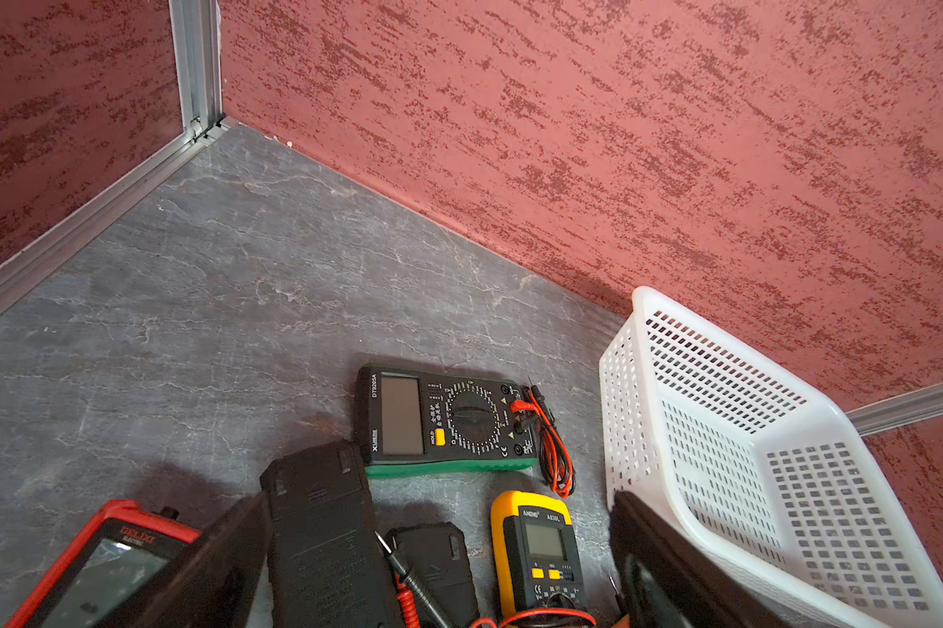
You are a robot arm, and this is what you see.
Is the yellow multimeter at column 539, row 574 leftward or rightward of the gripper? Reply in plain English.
Compared with the jaws, the yellow multimeter at column 539, row 574 is off to the right.

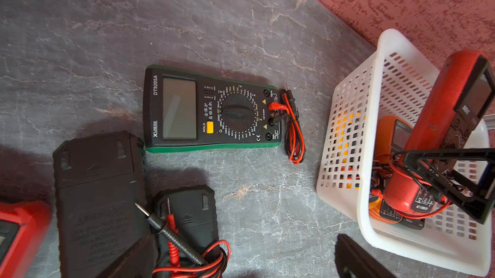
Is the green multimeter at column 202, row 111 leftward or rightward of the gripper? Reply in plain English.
Compared with the jaws, the green multimeter at column 202, row 111 is off to the left.

